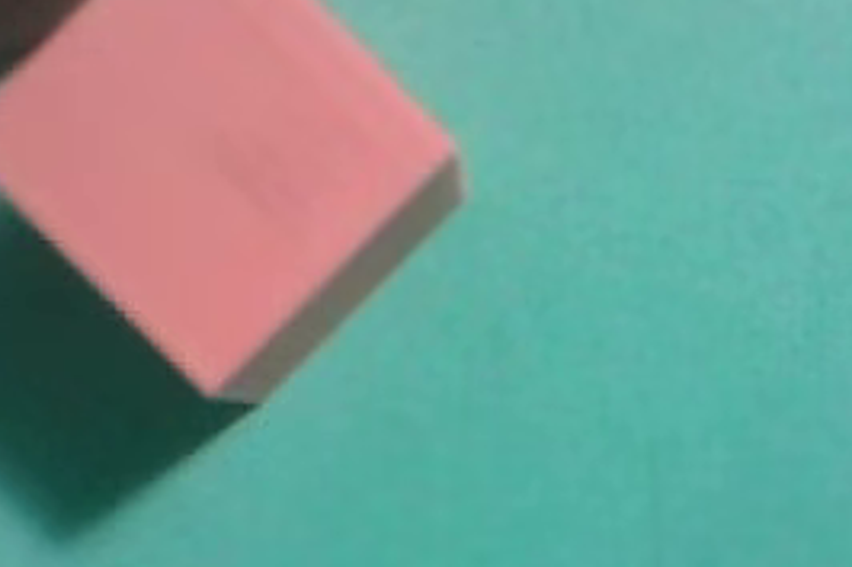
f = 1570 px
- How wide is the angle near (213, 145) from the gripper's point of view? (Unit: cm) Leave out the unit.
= 3.5
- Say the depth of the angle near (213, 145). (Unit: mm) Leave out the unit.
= 134
